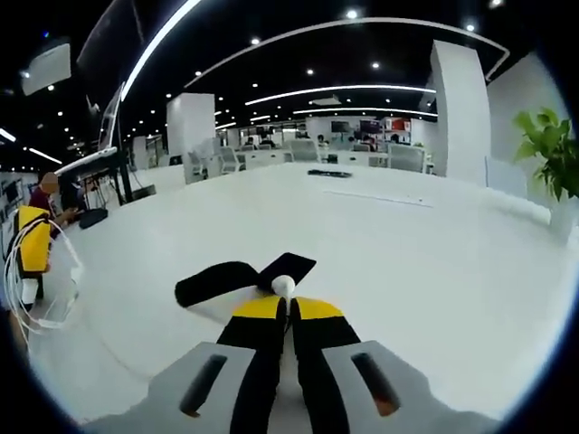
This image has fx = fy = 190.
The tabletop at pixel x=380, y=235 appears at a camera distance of 219 millimetres.
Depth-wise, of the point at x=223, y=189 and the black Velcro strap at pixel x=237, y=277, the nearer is the black Velcro strap at pixel x=237, y=277.
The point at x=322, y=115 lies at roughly 4990 millimetres from the camera.
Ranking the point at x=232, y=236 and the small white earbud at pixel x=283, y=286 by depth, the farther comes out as the point at x=232, y=236.
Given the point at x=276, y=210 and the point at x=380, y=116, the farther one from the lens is the point at x=380, y=116.
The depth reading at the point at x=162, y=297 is 127 millimetres.
